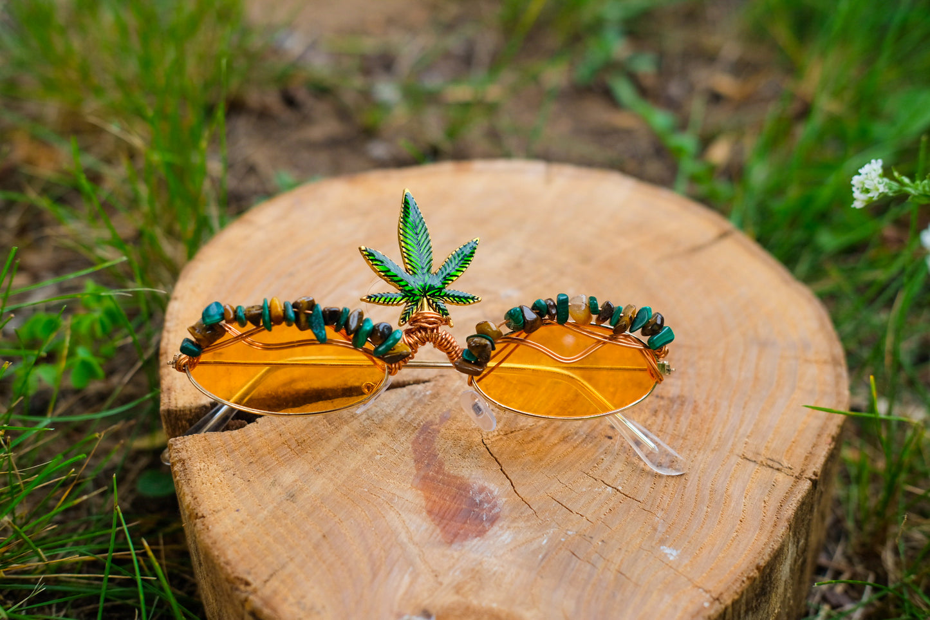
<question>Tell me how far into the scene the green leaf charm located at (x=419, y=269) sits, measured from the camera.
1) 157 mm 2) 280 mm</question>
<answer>2) 280 mm</answer>
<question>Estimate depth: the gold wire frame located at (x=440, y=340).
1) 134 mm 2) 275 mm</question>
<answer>2) 275 mm</answer>
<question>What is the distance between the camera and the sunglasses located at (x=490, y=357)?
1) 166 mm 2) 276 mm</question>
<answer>2) 276 mm</answer>
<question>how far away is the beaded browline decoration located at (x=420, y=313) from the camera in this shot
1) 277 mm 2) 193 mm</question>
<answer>1) 277 mm</answer>
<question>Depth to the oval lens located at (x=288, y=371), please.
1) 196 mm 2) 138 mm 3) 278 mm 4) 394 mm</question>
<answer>3) 278 mm</answer>
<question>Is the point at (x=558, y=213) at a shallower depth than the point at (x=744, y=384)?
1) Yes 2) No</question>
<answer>2) No</answer>
